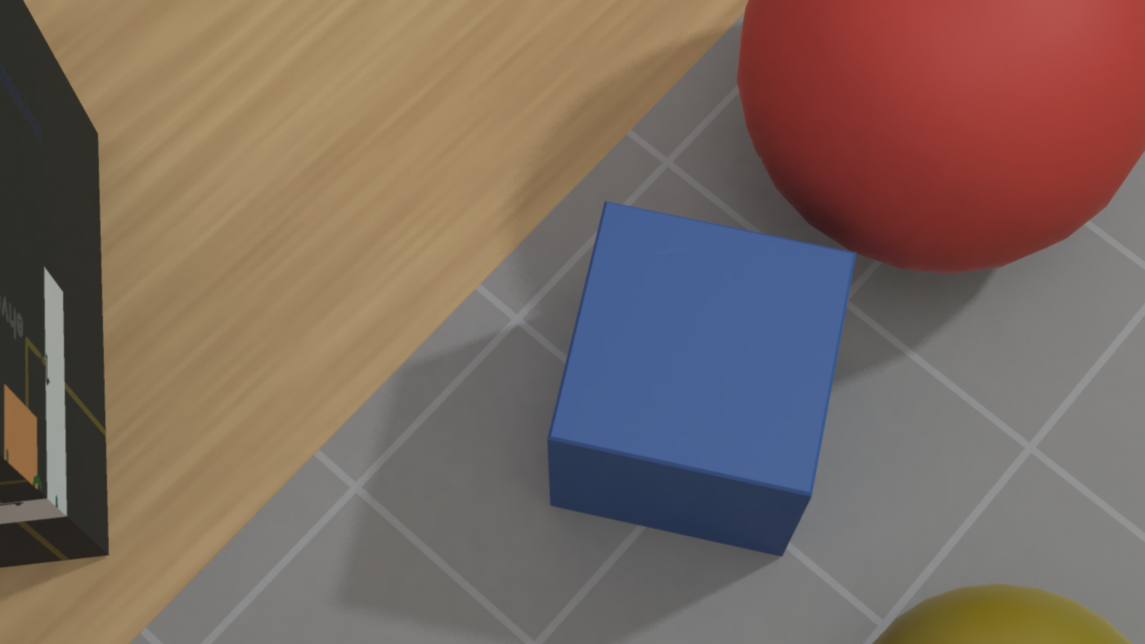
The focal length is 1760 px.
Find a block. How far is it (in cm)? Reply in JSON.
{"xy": [698, 378], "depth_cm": 30.7}
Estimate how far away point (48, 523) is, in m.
0.317
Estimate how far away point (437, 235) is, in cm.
36.8
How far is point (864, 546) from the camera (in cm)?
34.3
